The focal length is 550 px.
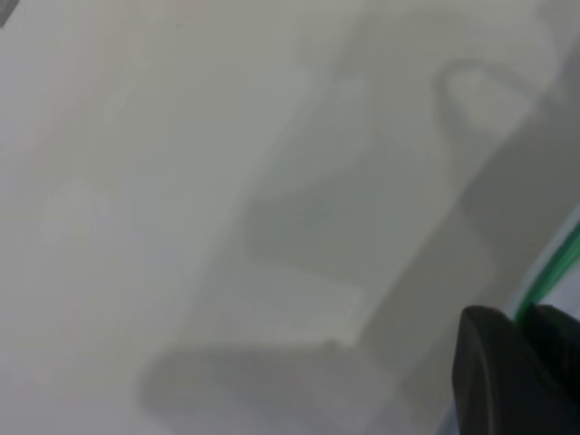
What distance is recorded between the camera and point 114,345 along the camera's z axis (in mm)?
229

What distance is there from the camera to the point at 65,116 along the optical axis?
0.251 metres

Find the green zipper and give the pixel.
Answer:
(554, 273)

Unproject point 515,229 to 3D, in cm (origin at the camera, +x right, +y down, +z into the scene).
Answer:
(9.6, 0.2, 24.4)

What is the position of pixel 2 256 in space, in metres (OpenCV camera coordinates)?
(-0.123, 0.014, 0.235)

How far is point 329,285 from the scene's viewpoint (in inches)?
9.30

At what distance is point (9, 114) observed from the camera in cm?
25.0

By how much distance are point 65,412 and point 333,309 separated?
114 mm

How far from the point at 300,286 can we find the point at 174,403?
69mm

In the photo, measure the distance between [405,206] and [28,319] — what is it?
0.165 meters

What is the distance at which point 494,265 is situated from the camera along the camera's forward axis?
241mm

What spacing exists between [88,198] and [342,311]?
0.120m

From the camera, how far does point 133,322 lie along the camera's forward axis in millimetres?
231

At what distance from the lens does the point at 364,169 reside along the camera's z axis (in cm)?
24.8

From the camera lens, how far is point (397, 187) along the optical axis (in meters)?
0.247
